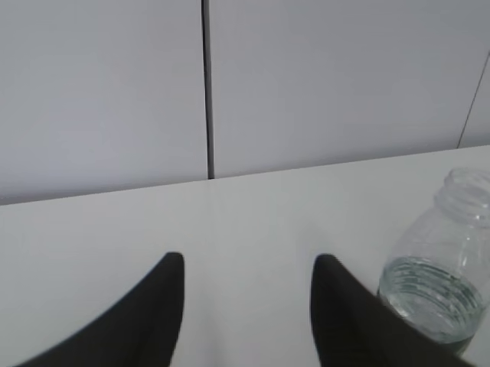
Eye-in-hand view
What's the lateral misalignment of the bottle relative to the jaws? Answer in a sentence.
Compared with the fingertips, the bottle sits off to the side by 108mm to the right.
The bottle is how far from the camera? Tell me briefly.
The camera is separated from the bottle by 223mm.
